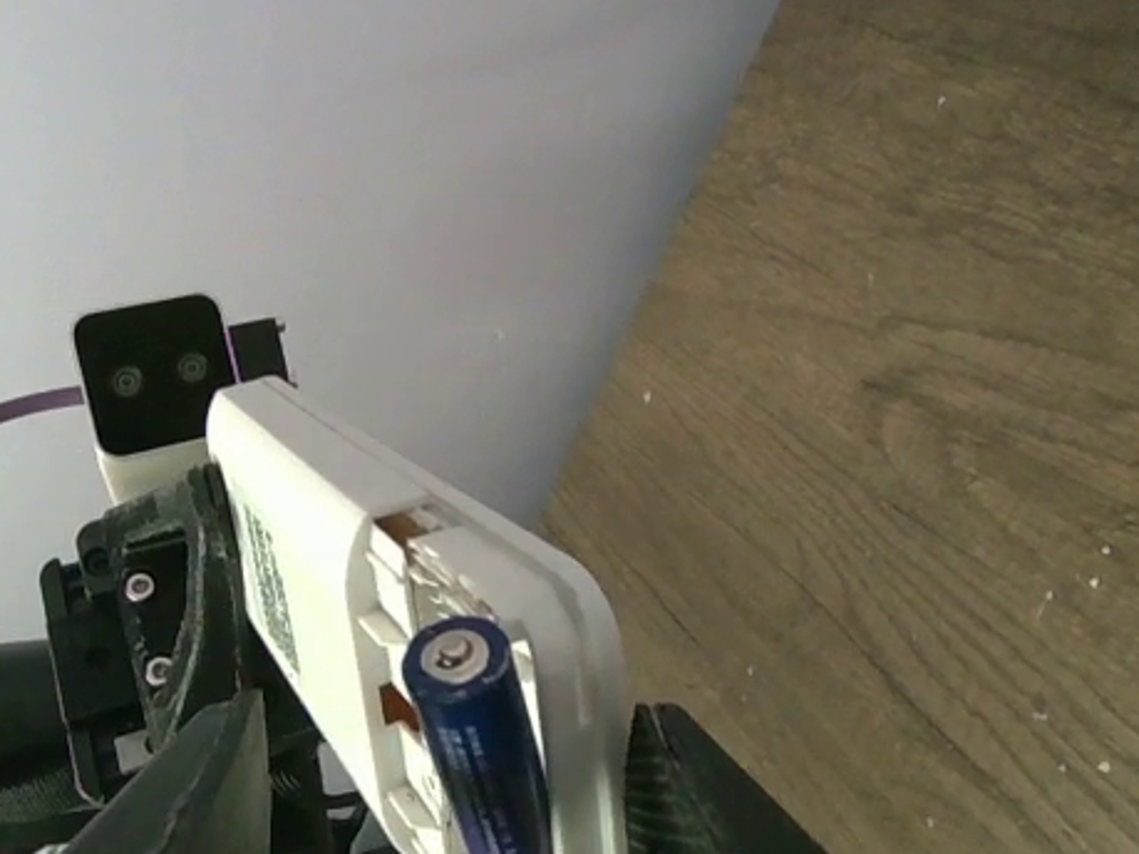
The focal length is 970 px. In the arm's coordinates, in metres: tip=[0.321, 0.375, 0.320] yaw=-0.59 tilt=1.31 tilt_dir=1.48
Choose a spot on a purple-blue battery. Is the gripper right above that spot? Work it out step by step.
Purple-blue battery: at (457, 671)
Going straight down, the gripper lands at: (472, 761)
Error right in the picture ≈ 0.008 m
Error up in the picture ≈ 0.006 m
Picture right, in the arm's axes = (cos(yaw), sin(yaw)) = (cos(-0.59), sin(-0.59)) = (0.831, -0.556)
Picture up, in the arm's axes = (-sin(yaw), cos(yaw)) = (0.556, 0.831)
Move = error right * picture right + error up * picture up = 0.008 * (0.831, -0.556) + 0.006 * (0.556, 0.831) = (0.010, 0.001) m
Target = tip + move = (0.321, 0.375) + (0.010, 0.001) = (0.331, 0.376) m
Length of the move = sqrt(0.010^2 + 0.001^2) = 0.010 m
Lined up (within 0.02 m)? 0.010 < 0.02, so yes
